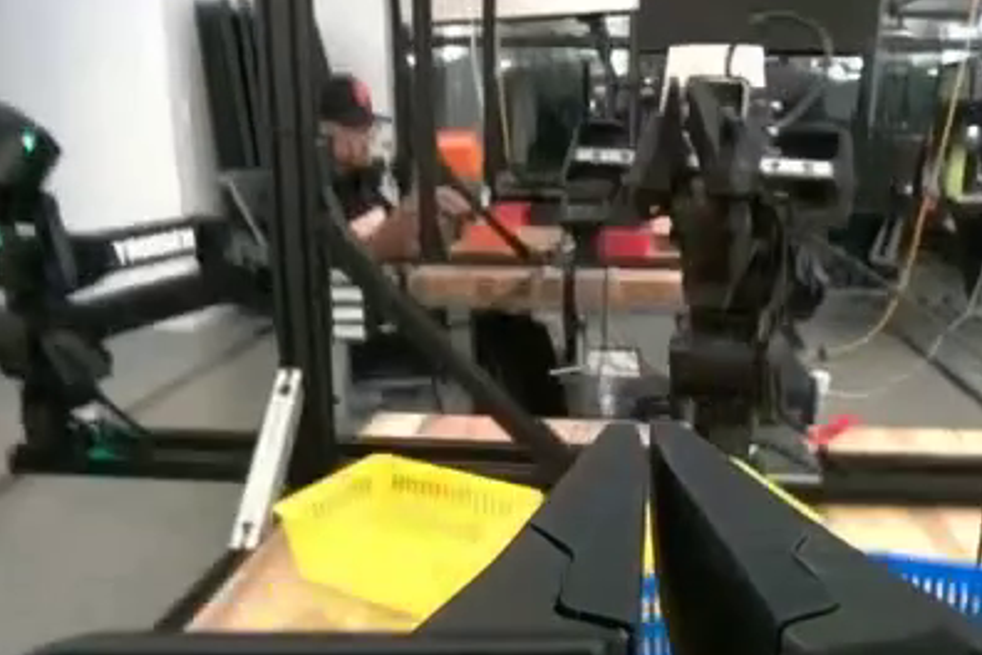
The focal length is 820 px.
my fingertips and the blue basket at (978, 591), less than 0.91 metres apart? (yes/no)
Yes
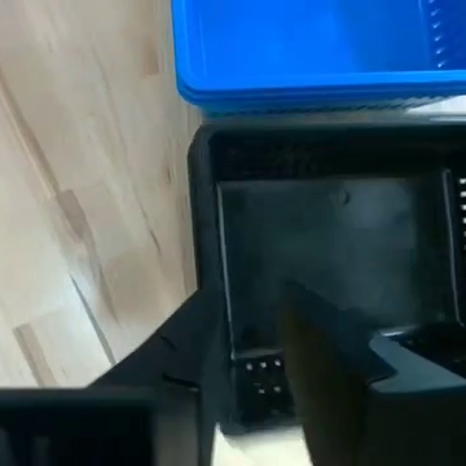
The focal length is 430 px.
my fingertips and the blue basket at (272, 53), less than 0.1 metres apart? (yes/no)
No
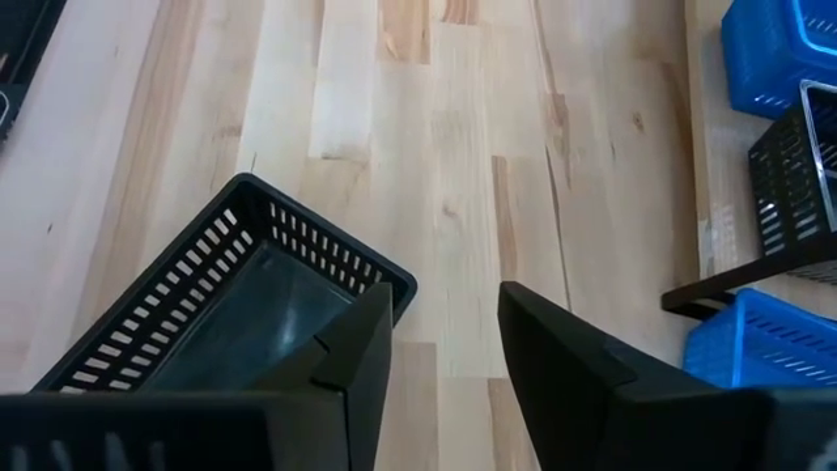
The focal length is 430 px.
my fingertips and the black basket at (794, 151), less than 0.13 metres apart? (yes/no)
No
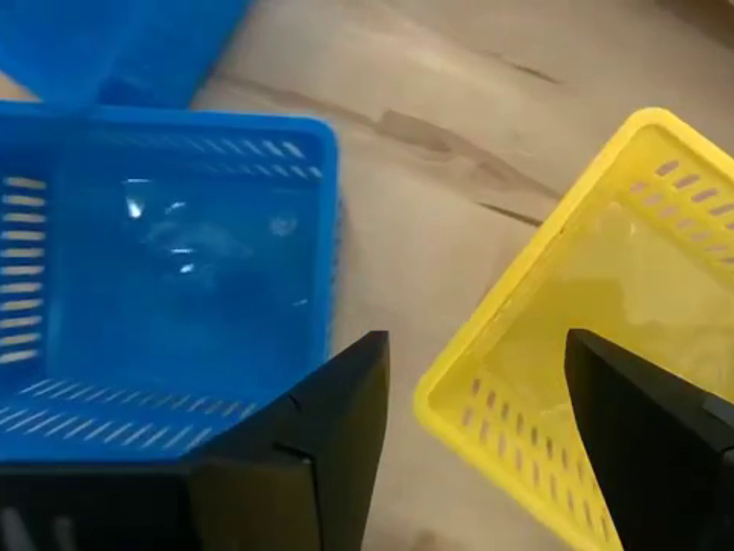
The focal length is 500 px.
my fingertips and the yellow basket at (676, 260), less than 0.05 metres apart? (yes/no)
No
